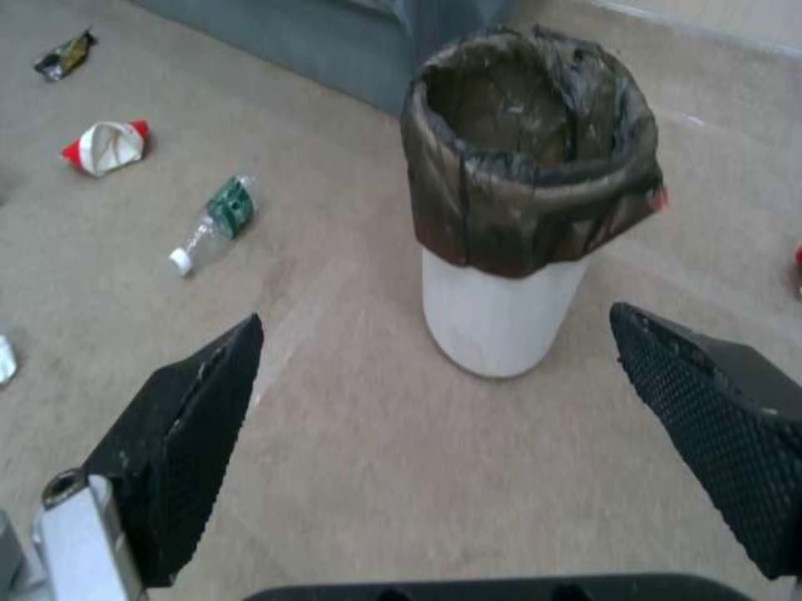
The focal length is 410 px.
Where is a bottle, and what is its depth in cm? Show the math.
Pixel: (226, 214)
Edge pixels: (180, 272), (255, 178)
Size in pixels = √((255 − 180)² + (272 − 178)²) = 120 px
Physical size ≈ 20.0 cm
Depth = focal length × physical size ÷ size in pixels = 410 × 20.0 ÷ 120 = 68.3 cm
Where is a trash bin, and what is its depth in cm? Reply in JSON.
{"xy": [530, 128], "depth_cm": 54.0}
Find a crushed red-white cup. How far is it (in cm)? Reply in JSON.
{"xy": [113, 144], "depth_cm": 77.8}
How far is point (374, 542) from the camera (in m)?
0.426
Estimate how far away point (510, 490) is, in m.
0.457
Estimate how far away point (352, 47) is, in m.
0.868
